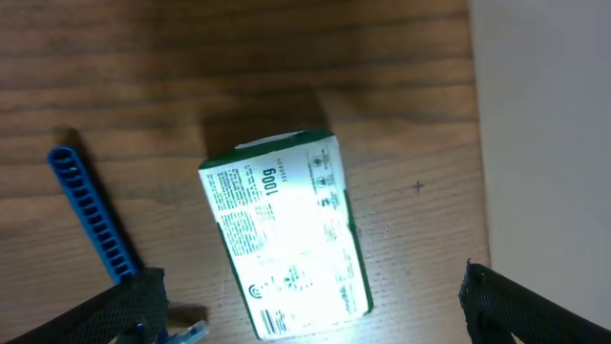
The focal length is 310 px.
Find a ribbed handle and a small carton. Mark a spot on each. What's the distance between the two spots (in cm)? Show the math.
Ribbed handle: pixel (91, 212), depth ≈ 13.9 cm
Small carton: pixel (285, 234), depth ≈ 12.7 cm
Gap across the image ≈ 8.9 cm
Depth gap = 13.9 - 12.7 = 1.2 cm
Total distance = sqrt(gap across the image^2 + depth gap^2) = sqrt(8.9^2 + 1.2^2) = 9.0 cm
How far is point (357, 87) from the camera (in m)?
0.143
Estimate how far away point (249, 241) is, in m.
0.127
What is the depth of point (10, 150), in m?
0.137
